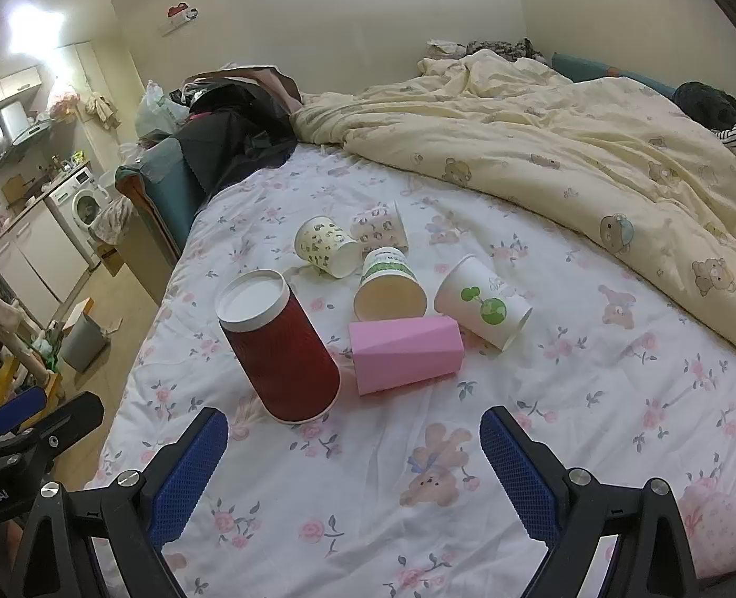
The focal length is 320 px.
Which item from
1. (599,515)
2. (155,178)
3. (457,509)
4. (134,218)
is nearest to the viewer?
(599,515)

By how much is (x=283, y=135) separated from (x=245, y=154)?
0.544 ft

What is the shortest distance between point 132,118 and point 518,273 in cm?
357.3

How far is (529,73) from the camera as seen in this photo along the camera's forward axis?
0.848 meters

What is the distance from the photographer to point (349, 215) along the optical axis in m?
0.541

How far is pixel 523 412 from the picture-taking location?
0.246 meters

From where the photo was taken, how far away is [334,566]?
0.565 ft

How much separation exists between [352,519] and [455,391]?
14.1 centimetres

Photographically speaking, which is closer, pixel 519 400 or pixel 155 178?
pixel 519 400

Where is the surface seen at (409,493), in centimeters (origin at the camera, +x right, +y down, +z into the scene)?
(3.3, 14.5, 21.1)

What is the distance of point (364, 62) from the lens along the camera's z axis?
1252mm

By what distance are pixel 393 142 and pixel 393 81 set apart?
40.13 inches

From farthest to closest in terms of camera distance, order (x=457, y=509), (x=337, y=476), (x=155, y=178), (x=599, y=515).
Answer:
(x=155, y=178)
(x=337, y=476)
(x=457, y=509)
(x=599, y=515)

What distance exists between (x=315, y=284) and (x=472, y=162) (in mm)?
322

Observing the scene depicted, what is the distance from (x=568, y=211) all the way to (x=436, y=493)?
380 mm

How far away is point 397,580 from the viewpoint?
15.9 centimetres

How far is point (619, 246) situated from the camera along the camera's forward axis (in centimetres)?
31.4

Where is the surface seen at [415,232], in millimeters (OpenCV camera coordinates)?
(70, -100, 475)

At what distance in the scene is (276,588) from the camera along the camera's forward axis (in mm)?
157

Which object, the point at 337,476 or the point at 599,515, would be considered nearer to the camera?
the point at 599,515

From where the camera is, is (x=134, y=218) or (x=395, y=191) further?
(x=134, y=218)

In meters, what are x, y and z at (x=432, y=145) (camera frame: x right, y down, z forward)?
(0.120, -0.282, 0.542)

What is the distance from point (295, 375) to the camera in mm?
249
